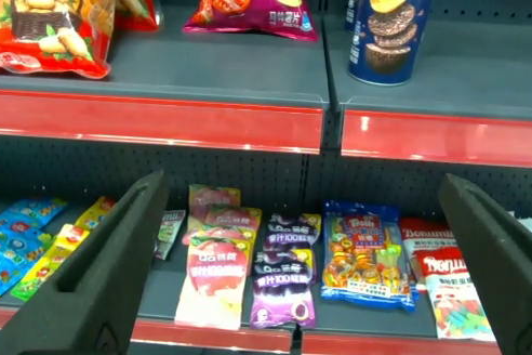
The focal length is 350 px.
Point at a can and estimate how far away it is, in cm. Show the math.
Pixel: (389, 20)
Endpoints: (354, 34), (419, 45)
Span in pixels = sqrt((419 - 354)**2 + (45 - 34)**2) = 66 px
Actual span ~ 6.1 cm
Distance from the camera = focal length * actual span / span in pixels = 350 * 6.1 / 66 = 32.3 cm
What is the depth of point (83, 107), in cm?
31.2
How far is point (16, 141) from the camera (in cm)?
70.3
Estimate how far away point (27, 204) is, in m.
0.77
